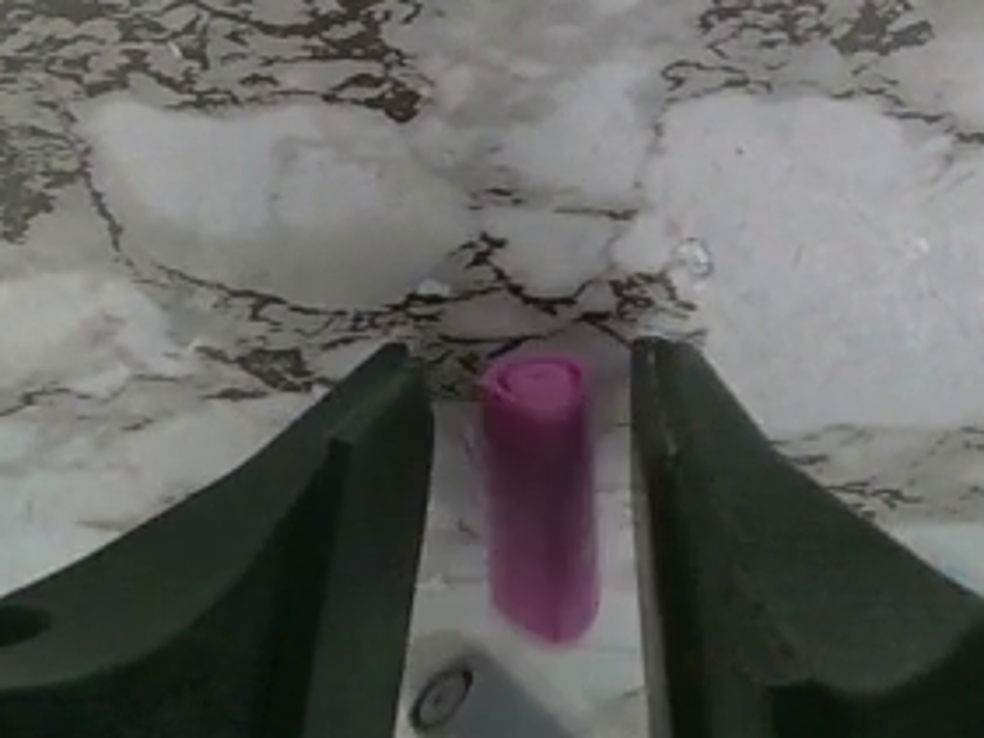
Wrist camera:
Can I get the width of the magenta cap at (537, 428)? From the image, the width of the magenta cap at (537, 428) is estimated at 1.2 centimetres.
